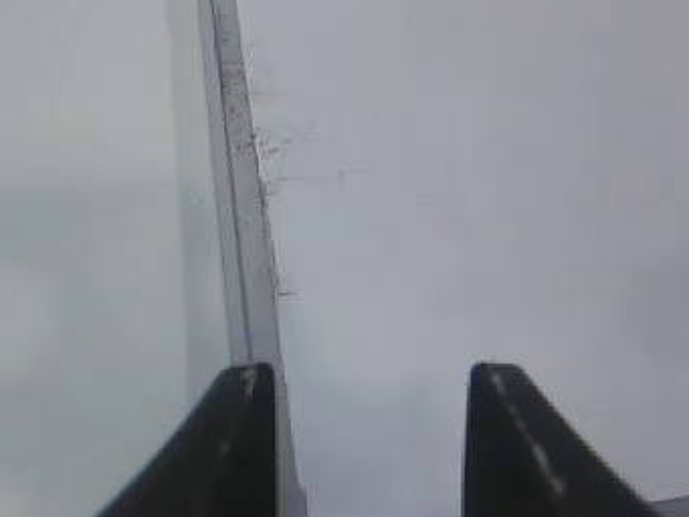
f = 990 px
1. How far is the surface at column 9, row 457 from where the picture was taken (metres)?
0.343 m
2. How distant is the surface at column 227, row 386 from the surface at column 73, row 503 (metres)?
0.246 m
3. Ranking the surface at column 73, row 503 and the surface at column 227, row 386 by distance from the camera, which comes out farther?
The surface at column 73, row 503
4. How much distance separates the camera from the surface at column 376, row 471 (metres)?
0.328 m
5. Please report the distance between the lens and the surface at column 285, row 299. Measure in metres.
0.366 m
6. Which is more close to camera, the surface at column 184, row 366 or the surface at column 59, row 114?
The surface at column 184, row 366
